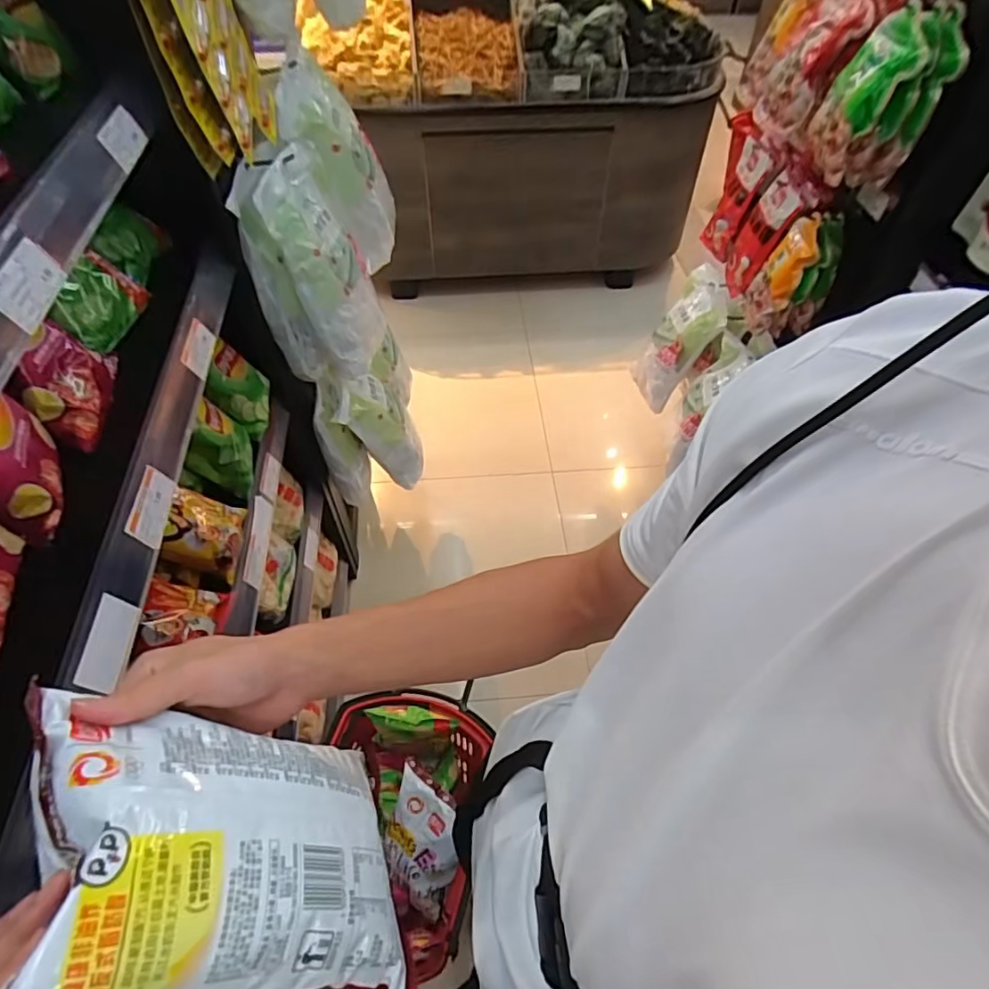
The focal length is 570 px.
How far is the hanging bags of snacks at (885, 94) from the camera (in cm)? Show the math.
Edge pixels: (951, 0), (826, 187)
True span: about 34.6 cm
Span in pixels = sqrt((951 - 826)^2 + (187 - 0)^2) = 225 px
Depth = focal length * true span / span in pixels = 570 * 34.6 / 225 = 87.7 cm
